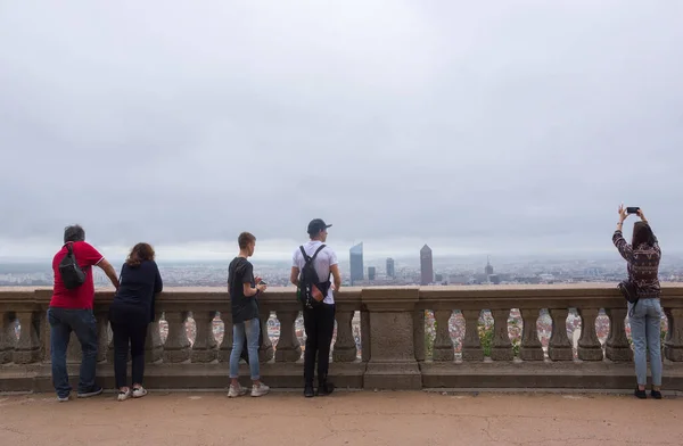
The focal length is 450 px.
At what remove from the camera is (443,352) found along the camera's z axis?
5.25 meters

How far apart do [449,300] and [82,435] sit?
12.8 ft

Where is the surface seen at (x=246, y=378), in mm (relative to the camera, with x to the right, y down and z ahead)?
(-1105, 1807, 5234)

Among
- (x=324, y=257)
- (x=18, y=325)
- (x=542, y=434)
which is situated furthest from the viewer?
(x=18, y=325)

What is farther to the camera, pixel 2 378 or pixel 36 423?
pixel 2 378

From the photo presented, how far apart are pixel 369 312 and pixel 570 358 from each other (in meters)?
2.33

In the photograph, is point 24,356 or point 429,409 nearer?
point 429,409

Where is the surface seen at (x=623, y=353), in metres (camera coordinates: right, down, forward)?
(3.15, 1.46, 5.03)

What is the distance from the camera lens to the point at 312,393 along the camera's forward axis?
492 cm

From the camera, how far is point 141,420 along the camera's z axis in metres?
4.36

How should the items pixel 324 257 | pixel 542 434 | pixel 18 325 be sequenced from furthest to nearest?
pixel 18 325
pixel 324 257
pixel 542 434

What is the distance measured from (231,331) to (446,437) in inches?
109

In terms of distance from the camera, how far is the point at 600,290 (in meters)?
5.02

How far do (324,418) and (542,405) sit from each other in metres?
2.20

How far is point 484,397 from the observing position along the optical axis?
4805mm

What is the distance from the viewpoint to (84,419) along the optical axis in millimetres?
4434

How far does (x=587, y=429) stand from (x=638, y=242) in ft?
6.71

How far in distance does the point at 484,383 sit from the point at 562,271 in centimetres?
1303

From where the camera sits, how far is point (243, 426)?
4.18 meters

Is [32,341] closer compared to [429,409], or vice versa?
[429,409]

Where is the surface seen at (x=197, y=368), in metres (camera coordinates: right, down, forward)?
(-1.71, 1.73, 5.35)

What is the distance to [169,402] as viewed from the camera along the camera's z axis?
4.88 metres

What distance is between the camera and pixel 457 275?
18.9m
